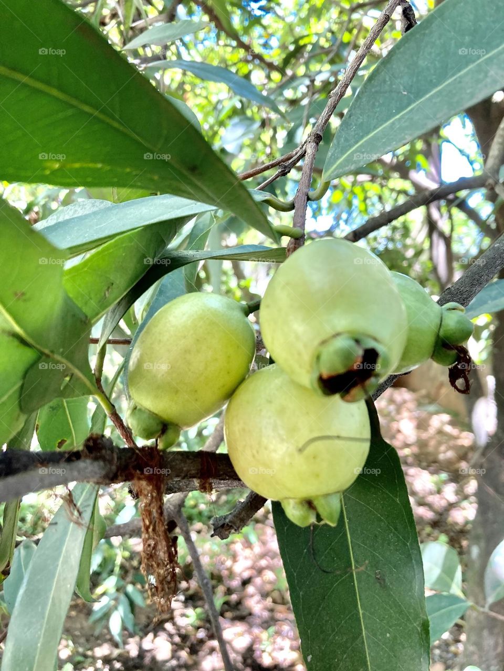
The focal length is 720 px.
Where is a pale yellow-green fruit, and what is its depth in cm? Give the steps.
Position in the image: (334, 318)
Opposite edges: (307, 245), (362, 398)
Size in pixels = √((362 − 307)² + (398 − 245)²) = 163 px
Real size ≈ 4.7 cm
Depth = focal length × real size / size in pixels = 720 × 4.7 / 163 = 20.8 cm
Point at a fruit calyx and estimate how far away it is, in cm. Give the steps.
Position in the image: (348, 366)
Opposite edges: (312, 378), (386, 354)
Size in pixels = √((386 − 312)² + (378 − 354)²) = 78 px
Real size ≈ 2.2 cm
Depth = focal length × real size / size in pixels = 720 × 2.2 / 78 = 20.3 cm
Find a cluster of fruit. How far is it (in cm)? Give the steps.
Position in the image: (305, 379)
Opposite edges: (133, 430), (461, 306)
Size in pixels = √((461 − 133)² + (430 − 306)²) = 351 px
Real size ≈ 10.9 cm
Depth = focal length × real size / size in pixels = 720 × 10.9 / 351 = 22.4 cm
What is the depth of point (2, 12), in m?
0.204
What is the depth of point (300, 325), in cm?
20.9
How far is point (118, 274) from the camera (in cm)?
24.7
